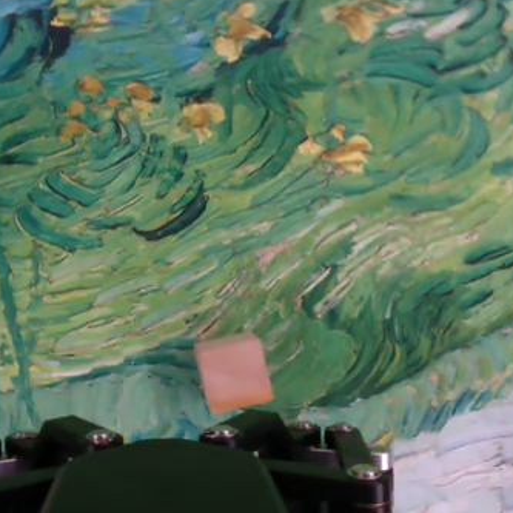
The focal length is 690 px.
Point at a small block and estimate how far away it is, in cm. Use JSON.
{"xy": [238, 388], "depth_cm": 33.0}
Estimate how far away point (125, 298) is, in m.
0.356
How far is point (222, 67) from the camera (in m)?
0.359
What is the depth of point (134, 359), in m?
0.356
